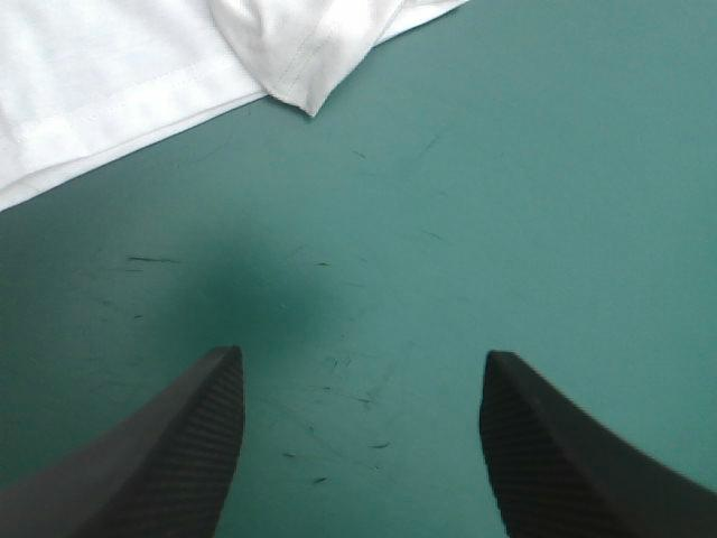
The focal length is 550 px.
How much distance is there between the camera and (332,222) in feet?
0.864

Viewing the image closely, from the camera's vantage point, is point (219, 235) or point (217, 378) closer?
point (217, 378)

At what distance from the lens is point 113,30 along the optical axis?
0.243 metres

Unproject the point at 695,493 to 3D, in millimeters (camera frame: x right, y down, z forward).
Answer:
(42, 31, 70)

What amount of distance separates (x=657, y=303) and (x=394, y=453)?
6.40 inches

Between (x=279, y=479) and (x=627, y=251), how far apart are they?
0.212m

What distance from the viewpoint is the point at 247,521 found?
10.03 inches

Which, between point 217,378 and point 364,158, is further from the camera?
point 364,158

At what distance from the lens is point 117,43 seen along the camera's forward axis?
0.243 m

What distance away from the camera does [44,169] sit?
238mm

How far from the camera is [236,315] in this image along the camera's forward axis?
0.832ft

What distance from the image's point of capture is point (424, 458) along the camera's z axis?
272 mm

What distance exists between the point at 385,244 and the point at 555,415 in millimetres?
181

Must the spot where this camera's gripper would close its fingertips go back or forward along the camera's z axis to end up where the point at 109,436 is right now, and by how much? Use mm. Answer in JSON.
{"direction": "back", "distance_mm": 39}

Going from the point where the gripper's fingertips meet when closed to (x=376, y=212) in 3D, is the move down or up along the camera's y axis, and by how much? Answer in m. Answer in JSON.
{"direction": "up", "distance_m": 0.047}

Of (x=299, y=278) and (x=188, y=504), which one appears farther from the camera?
(x=299, y=278)

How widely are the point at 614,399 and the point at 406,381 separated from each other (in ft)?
0.379

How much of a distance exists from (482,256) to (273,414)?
0.127 meters

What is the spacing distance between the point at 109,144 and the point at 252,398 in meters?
0.130

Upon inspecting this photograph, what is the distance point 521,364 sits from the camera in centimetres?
11.1

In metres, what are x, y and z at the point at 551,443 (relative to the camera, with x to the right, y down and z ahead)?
(0.030, 0.031, 0.085)

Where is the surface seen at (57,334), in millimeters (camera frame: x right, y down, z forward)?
(-128, 39, 238)

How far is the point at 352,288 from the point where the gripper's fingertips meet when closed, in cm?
14.3

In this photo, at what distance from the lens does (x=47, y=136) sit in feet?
0.780

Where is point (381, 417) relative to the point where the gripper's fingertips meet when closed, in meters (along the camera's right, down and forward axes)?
(0.010, 0.052, 0.145)
